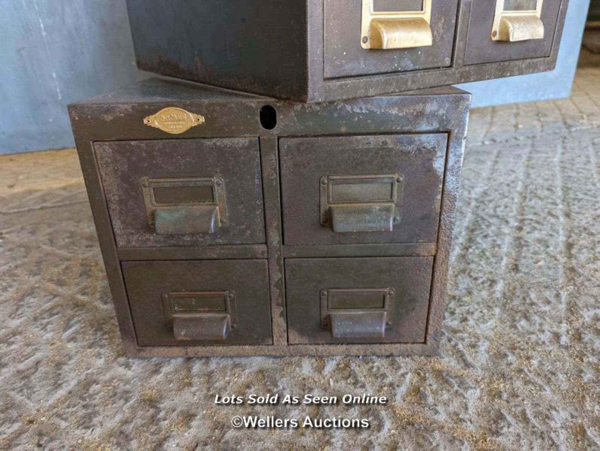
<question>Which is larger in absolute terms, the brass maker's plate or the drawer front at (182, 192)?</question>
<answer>the drawer front</answer>
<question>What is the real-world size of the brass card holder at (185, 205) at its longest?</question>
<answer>7.9 centimeters</answer>
